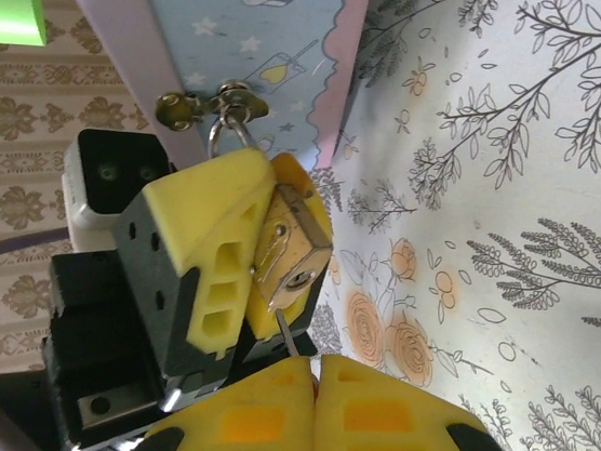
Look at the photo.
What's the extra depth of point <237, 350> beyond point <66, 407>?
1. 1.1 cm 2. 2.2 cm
2. 2.2 cm
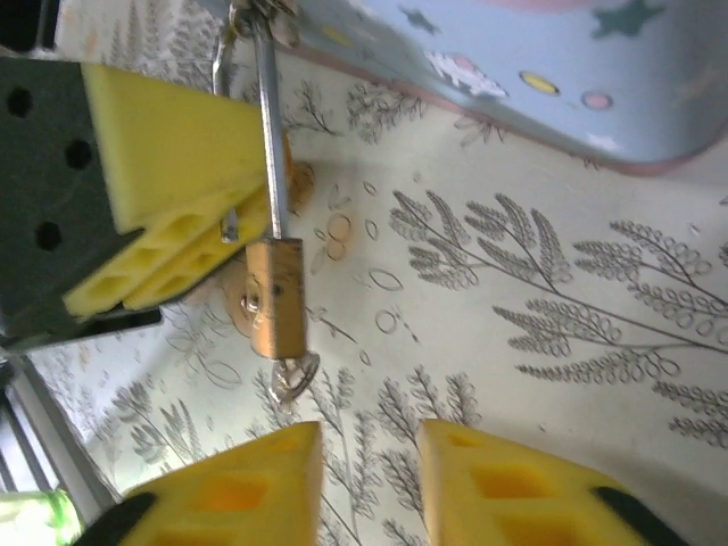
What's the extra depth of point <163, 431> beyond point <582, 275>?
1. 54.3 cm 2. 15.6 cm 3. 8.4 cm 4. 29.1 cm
3. 8.4 cm
